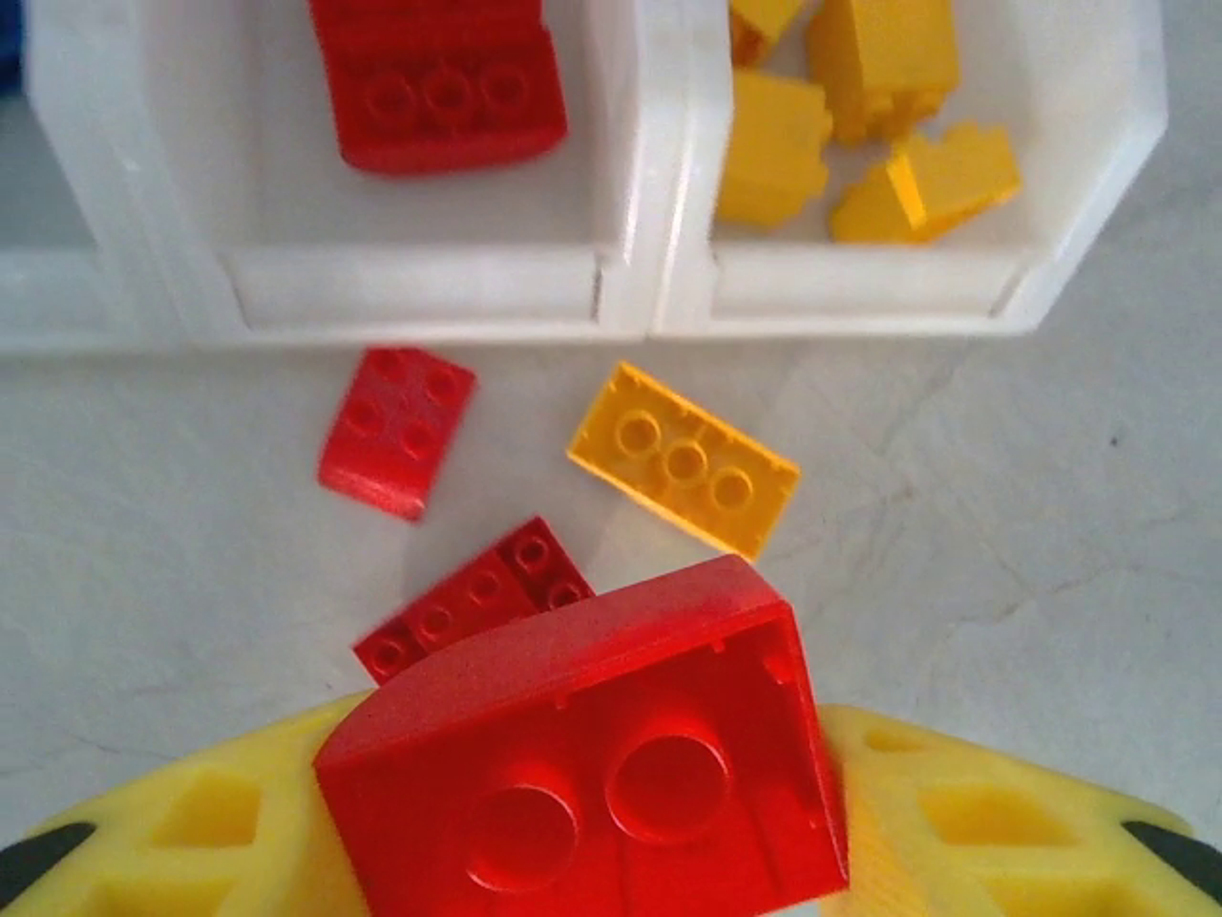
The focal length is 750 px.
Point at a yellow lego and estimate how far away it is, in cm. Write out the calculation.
Location: (663, 449)
Edges: (591, 407), (776, 519)
Size in pixels = √((776 - 591)² + (519 - 407)²) = 216 px
True size ≈ 6.3 cm
Distance = focal length · true size / size in pixels = 750 · 6.3 / 216 = 21.9 cm
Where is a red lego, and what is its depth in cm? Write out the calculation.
Location: (401, 411)
Edges: (364, 500), (425, 354)
Size in pixels = √((425 - 364)² + (500 - 354)²) = 158 px
True size ≈ 4.5 cm
Distance = focal length · true size / size in pixels = 750 · 4.5 / 158 = 21.4 cm
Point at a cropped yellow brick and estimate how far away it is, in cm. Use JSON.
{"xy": [930, 186], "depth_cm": 20.1}
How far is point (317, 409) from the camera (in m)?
0.225
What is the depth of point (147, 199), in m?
0.161
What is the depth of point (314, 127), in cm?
22.5
